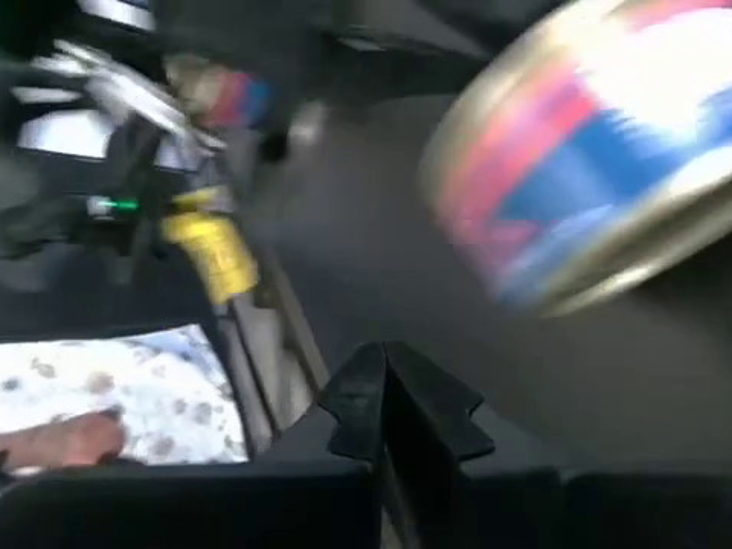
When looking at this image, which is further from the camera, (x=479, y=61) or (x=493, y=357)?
(x=493, y=357)

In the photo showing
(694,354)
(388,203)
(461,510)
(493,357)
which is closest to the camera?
(461,510)

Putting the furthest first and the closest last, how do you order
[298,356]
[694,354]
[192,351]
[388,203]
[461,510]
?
[192,351] > [298,356] > [388,203] > [694,354] > [461,510]

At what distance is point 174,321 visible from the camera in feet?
6.679

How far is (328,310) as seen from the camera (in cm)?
30.4

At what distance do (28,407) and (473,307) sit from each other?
1877mm

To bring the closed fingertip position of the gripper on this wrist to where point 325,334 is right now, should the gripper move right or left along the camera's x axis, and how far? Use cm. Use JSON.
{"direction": "left", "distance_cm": 3.0}

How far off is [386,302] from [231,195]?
20.3cm

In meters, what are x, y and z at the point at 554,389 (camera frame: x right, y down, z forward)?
(0.072, 0.044, 0.193)

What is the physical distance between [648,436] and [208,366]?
2.057 meters

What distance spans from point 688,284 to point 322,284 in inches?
7.78

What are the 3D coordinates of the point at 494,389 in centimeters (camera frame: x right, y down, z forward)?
(5.4, 4.9, 21.4)

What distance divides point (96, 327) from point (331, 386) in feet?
6.678

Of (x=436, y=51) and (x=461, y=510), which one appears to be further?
(x=436, y=51)

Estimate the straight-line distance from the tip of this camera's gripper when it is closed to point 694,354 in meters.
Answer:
0.108

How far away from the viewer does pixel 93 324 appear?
5.984ft

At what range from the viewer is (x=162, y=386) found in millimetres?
1901

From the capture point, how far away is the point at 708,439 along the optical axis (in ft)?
0.510

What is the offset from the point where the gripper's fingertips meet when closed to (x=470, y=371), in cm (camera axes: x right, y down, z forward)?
(4.1, 2.5, 11.4)

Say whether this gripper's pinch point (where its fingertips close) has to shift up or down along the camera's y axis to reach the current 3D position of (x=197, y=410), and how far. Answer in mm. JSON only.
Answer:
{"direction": "down", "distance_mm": 522}

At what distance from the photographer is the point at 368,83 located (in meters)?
0.173

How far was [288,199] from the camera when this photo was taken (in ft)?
1.113

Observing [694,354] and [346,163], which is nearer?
[694,354]

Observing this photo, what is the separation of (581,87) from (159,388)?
2.031 metres

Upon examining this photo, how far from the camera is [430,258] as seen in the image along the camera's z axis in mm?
241

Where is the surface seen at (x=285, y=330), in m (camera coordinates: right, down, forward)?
(-0.055, 0.038, 0.340)

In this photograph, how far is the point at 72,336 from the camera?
5.826ft
